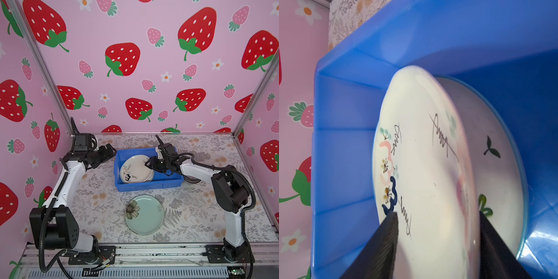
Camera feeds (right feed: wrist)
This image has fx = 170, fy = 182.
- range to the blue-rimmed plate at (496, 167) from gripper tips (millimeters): 69
